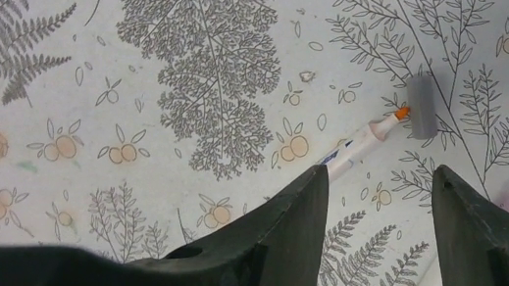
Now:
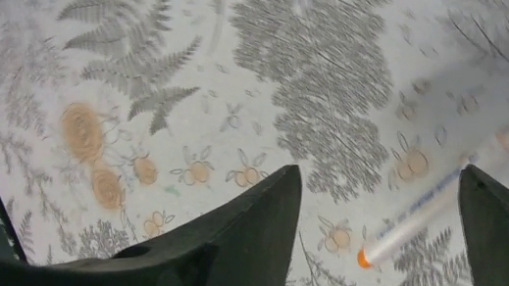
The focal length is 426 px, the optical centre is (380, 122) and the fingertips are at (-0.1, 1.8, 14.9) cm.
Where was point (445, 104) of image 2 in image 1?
[327, 94]
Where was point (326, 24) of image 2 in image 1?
[219, 10]
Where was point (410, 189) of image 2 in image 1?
[291, 169]
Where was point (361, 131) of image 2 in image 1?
[248, 114]
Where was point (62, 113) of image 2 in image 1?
out of view
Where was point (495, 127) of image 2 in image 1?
[369, 117]
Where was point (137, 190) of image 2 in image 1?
out of view
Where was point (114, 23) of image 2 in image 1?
out of view
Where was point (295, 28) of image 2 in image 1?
[187, 10]
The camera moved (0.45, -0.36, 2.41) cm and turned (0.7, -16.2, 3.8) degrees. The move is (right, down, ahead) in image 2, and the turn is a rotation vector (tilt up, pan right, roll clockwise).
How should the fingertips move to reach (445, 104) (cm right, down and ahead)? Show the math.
Match in image 1: (327, 94)
Lens distortion: small
Without the rotation = (327, 94) rotated by (-0.7, 16.2, -3.8) degrees = (447, 99)
Shift in y = 99 − 104 = -5 px, too small to triangulate
Depth ≈ 19.2 cm
Right of the camera = (x − centre x) × depth ÷ focal length = (445 − 380) × 19.2 ÷ 426 = 2.9 cm
Down from the camera = (y − centre y) × depth ÷ focal length = (104 − 122) × 19.2 ÷ 426 = -0.8 cm
Offset = (right, down, depth) − fingertips = (2.9, -0.8, 19.2) − (-0.1, 1.8, 14.9) = (3.0, -2.6, 4.3) cm
Between the fingers? no
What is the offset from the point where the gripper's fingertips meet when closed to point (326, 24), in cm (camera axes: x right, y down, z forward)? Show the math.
Match in image 1: (219, 10)
Lens distortion: small
Without the rotation = (219, 10) rotated by (-0.7, 16.2, -3.8) degrees = (340, 29)
Shift in x = 340 − 326 = 14 px
Pixels from centre = 340 − 380 = -40 px
Depth = (focal length × move right − pixels from centre × move ahead) ÷ shift = (426 × 0.45 − (-40) × 2.41) ÷ 14 = (191.7 − (-96.4)) ÷ 14 = 288.1 ÷ 14 = 20.6 cm
Right of the camera = (x − centre x) × depth ÷ focal length = (326 − 380) × 20.6 ÷ 426 = -2.6 cm
Down from the camera = (y − centre y) × depth ÷ focal length = (24 − 122) × 20.6 ÷ 426 = -4.7 cm
Offset = (right, down, depth) − fingertips = (-2.6, -4.7, 20.6) − (-0.1, 1.8, 14.9) = (-2.5, -6.5, 5.7) cm
Between the fingers? no
